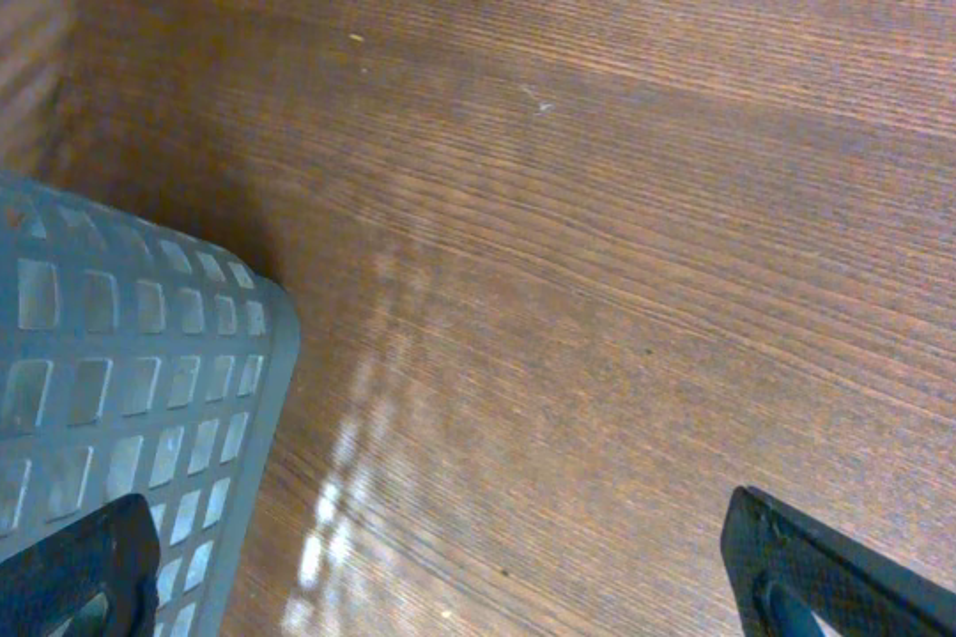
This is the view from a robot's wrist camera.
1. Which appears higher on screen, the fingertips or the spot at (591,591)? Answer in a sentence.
In the shot, the fingertips appear higher than the spot at (591,591).
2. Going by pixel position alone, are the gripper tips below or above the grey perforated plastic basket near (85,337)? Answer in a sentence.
In the camera image, the gripper tips are below the grey perforated plastic basket near (85,337).
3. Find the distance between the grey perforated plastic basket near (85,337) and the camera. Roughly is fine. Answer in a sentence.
The camera is 197 mm from the grey perforated plastic basket.
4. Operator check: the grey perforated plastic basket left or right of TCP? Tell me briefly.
Pretty sure it's left.
